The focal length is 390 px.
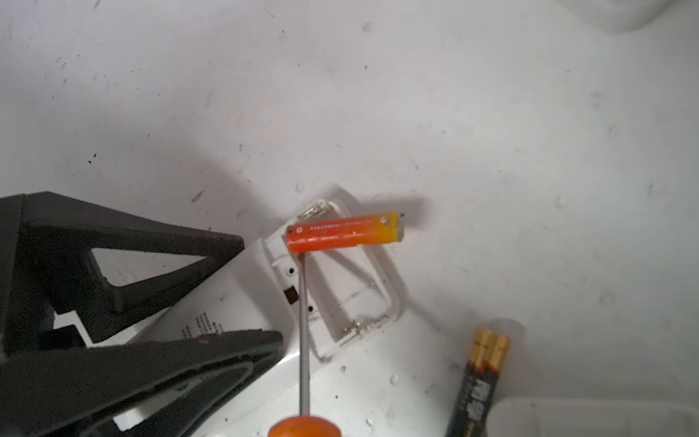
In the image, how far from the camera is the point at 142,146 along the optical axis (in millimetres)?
207

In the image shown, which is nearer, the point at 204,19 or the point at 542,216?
the point at 542,216

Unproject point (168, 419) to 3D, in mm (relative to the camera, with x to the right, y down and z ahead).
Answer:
(-62, 64, 121)

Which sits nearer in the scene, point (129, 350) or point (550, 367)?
point (129, 350)

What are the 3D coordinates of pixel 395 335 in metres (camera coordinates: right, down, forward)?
(0.016, 0.042, 0.145)

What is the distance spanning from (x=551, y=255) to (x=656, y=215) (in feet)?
0.098

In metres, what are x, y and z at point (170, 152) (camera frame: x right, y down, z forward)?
(-0.095, -0.032, 0.199)

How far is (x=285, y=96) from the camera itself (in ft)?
0.598

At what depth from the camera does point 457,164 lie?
151 millimetres

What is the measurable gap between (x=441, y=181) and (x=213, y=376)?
106mm

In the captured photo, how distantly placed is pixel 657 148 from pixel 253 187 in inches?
5.73

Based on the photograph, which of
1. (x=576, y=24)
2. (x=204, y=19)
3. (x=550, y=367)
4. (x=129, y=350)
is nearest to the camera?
(x=129, y=350)

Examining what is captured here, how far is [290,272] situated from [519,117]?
97 mm

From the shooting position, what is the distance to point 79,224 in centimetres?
12.8

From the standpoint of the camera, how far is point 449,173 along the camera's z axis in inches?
5.96

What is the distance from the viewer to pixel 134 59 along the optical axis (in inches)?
8.78

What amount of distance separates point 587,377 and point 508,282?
35mm

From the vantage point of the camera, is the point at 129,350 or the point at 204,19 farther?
the point at 204,19

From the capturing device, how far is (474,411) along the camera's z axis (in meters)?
0.123

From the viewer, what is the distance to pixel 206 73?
20.2 centimetres

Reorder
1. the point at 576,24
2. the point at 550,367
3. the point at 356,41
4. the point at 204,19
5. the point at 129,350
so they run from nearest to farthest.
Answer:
1. the point at 129,350
2. the point at 550,367
3. the point at 576,24
4. the point at 356,41
5. the point at 204,19

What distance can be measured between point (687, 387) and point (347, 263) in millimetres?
106

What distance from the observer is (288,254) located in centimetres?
14.9
